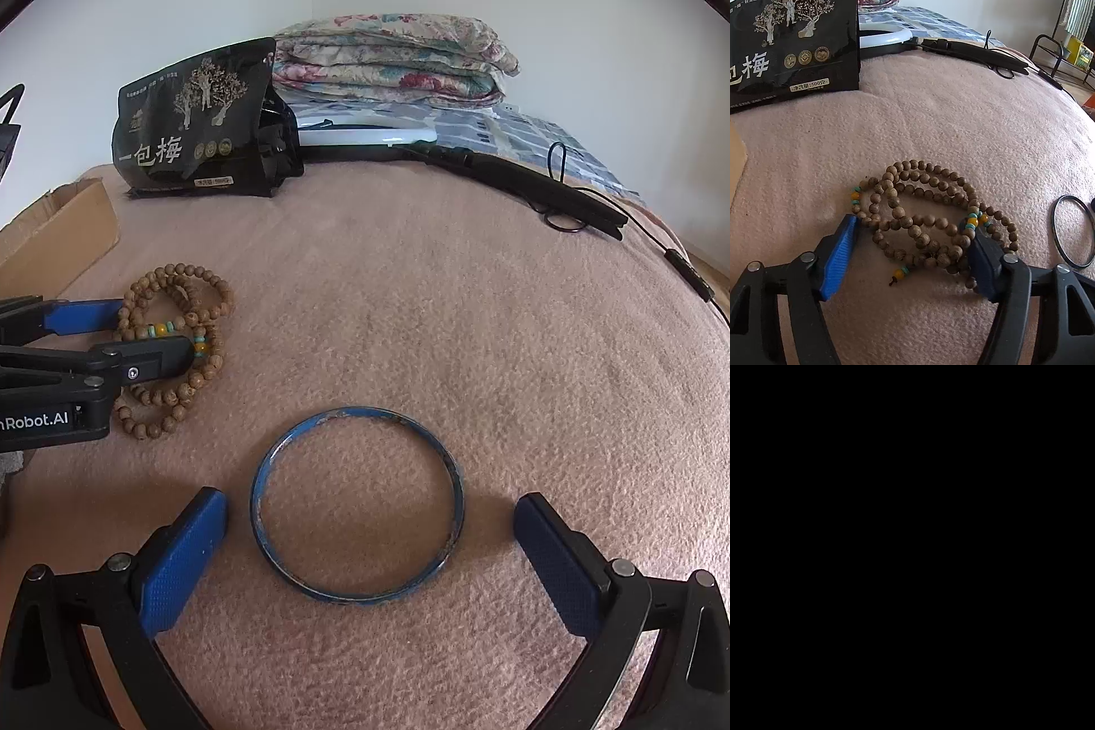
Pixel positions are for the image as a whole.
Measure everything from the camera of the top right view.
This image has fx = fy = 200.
In this picture, how far from the camera is the pink fleece blanket at [938, 122] in cm?

17.5 centimeters

Please tell me whether the black metal clothes rack at [1059, 61] or the glossy black foil pouch at [780, 38] is farther from the camera.

the black metal clothes rack

Calculate the distance from point [852, 261] to the black metal clothes rack at [1059, 61]. (Unit: cm)

188.4 centimeters

Estimate how far from the lens point [878, 134] is. (Unit: cm)

15.8 centimeters

Which has more distance from the camera: point [852, 261] or point [905, 208]?

point [905, 208]

Determine whether point [783, 232] is positioned at a distance of less than 4 centimeters from the camera. (Y/N)

N

